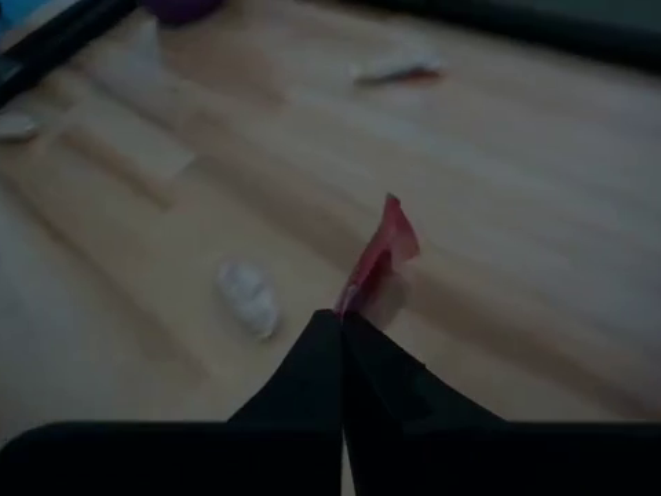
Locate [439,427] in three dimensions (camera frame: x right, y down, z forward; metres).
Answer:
(0.013, 0.022, 0.055)

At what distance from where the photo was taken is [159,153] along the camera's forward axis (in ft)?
1.374

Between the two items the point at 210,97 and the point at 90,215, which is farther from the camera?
the point at 210,97

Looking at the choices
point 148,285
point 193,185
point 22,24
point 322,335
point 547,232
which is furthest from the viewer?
point 22,24

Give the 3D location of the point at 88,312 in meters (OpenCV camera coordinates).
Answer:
(-0.187, 0.049, 0.332)

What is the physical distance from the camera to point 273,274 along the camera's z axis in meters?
0.323

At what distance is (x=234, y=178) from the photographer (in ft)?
1.255

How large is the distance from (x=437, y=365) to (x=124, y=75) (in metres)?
0.473

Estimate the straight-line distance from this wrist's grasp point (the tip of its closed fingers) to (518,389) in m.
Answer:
0.188

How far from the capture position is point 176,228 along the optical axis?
0.363m

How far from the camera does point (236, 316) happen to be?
30.9 cm

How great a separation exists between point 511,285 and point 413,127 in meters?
0.160

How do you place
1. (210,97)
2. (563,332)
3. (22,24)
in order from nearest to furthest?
(563,332) < (210,97) < (22,24)

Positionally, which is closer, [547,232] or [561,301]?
[561,301]

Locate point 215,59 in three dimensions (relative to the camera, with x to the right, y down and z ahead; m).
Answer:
(-0.128, -0.208, 0.490)

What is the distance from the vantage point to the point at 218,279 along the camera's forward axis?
1.080ft

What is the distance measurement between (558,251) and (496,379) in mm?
97

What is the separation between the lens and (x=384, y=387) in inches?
2.67

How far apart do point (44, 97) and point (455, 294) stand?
52.5 centimetres

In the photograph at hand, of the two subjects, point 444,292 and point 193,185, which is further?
point 193,185

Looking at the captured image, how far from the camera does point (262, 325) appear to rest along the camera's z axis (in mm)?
302

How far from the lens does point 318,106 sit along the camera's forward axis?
415mm

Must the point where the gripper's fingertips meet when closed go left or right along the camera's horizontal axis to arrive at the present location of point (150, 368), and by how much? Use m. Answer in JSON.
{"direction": "left", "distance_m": 0.125}

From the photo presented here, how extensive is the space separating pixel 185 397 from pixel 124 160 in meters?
0.254

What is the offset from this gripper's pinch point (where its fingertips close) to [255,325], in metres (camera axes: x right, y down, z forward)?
(-0.054, 0.033, 0.193)

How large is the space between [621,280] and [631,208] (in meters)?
0.056

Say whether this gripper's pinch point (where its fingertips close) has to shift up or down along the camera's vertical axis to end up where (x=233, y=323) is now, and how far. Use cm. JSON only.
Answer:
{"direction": "down", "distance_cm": 3.3}
